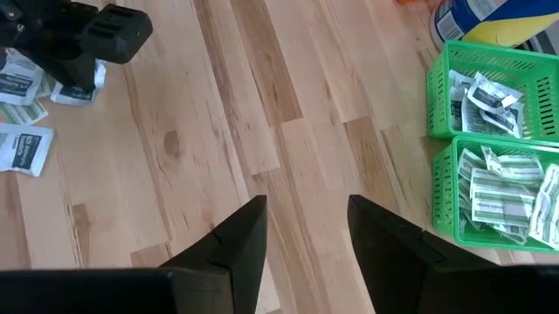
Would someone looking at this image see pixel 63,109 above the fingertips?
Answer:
Yes.
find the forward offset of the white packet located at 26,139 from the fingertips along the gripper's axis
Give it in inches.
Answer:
Close to 7.1 inches.
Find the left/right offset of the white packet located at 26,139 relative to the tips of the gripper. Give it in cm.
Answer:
Approximately 27.7 centimeters left.
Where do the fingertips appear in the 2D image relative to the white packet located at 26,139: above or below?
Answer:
The fingertips appear below the white packet located at 26,139 in the 2D image.
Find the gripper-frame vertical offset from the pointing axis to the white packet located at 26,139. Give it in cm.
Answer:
Move 3.0 centimeters down.
